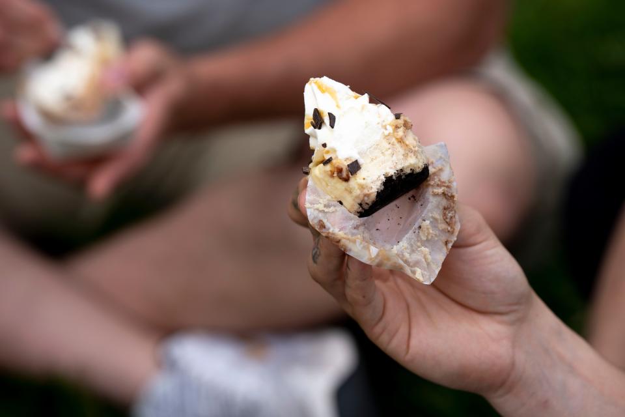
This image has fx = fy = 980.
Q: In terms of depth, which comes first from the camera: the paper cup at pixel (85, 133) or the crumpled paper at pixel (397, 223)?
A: The crumpled paper.
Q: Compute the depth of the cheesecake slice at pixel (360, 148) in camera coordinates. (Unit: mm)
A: 501 millimeters.
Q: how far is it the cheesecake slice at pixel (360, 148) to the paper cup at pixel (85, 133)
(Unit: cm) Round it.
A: 31 centimeters.
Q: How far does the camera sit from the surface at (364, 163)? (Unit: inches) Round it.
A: 20 inches.
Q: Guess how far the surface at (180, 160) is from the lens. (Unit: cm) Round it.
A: 89 centimeters.
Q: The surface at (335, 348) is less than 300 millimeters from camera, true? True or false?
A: False.
